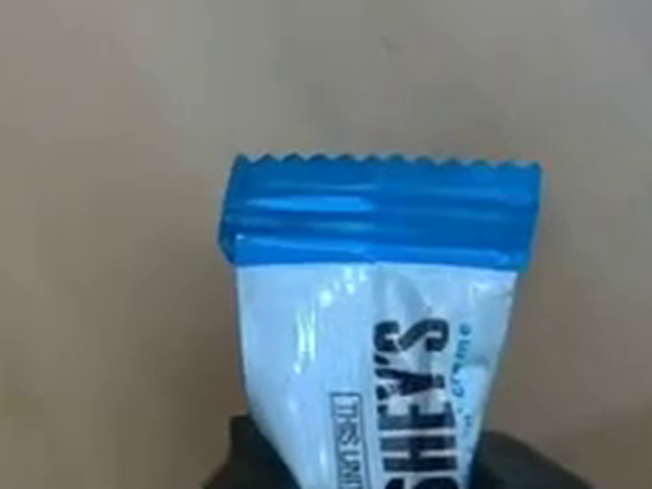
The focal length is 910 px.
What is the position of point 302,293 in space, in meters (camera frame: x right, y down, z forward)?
(-0.002, 0.005, 0.089)

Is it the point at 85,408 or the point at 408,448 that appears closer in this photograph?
the point at 408,448

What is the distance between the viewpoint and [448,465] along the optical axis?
9.0 cm

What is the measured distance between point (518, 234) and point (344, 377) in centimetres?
2.2

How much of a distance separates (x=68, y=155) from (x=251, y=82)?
2.5 centimetres

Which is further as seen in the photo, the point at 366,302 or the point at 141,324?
the point at 141,324

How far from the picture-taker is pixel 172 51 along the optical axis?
0.111m

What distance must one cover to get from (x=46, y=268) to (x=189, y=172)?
0.073 ft

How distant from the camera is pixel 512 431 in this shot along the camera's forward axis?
4.11 inches

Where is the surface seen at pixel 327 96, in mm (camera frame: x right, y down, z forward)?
(0, -17, 107)

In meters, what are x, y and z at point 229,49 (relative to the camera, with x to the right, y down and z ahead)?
(-0.011, -0.023, 0.109)

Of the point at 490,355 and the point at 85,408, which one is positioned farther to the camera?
the point at 85,408

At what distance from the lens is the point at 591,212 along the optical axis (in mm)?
102

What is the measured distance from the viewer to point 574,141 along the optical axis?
0.337 feet

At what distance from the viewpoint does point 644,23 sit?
0.332 ft

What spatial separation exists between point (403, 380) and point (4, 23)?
0.067 meters

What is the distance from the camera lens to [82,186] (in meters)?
0.113

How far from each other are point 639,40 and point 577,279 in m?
0.027

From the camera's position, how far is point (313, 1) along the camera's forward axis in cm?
10.8

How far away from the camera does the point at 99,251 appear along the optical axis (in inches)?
4.44

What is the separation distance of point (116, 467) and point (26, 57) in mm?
52
